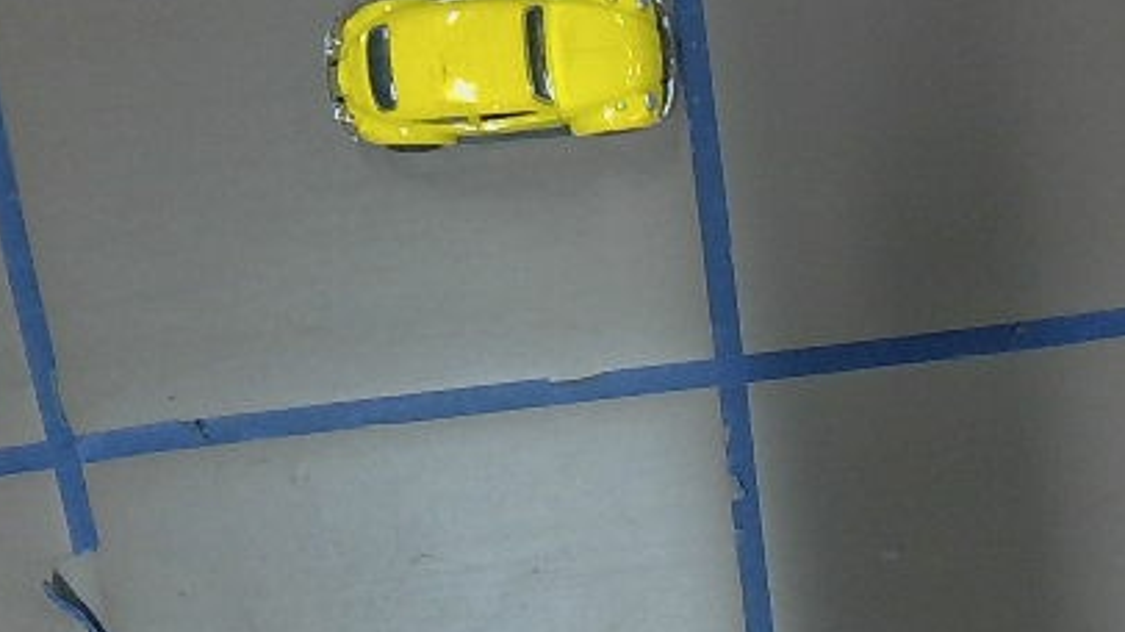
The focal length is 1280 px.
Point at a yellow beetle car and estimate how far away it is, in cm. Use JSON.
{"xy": [497, 65], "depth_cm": 40.8}
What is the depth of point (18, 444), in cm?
46.3
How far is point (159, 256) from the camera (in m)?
0.450
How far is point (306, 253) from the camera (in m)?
0.450
